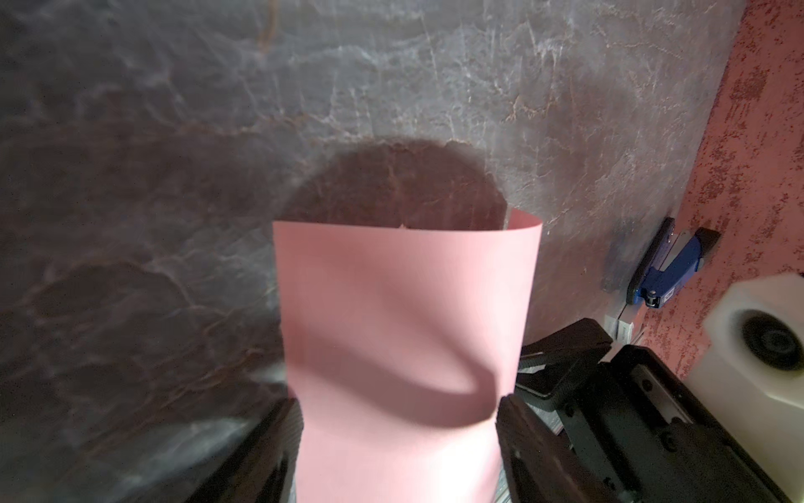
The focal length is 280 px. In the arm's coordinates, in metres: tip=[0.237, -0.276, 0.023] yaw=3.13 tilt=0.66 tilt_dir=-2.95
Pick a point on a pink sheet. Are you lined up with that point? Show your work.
Pink sheet: at (406, 409)
Spot straight below the gripper: (397, 406)
Offset right in the picture ≈ 0.003 m
Offset up in the picture ≈ -0.002 m
Picture right, in the arm's axes = (cos(yaw), sin(yaw)) = (cos(3.13), sin(3.13)) = (-1.000, 0.012)
Picture up, in the arm's axes = (-sin(yaw), cos(yaw)) = (-0.012, -1.000)
Move = offset right × picture right + offset up × picture up = 0.003 × (-1.000, 0.012) + (-0.002) × (-0.012, -1.000) = (-0.003, 0.002) m
Target = tip + move = (0.237, -0.276) + (-0.003, 0.002) = (0.234, -0.274) m
Length of the move = √((-0.003)² + 0.002²) = 0.004 m
Lined up (within 0.02 m)? 0.004 < 0.02, so yes
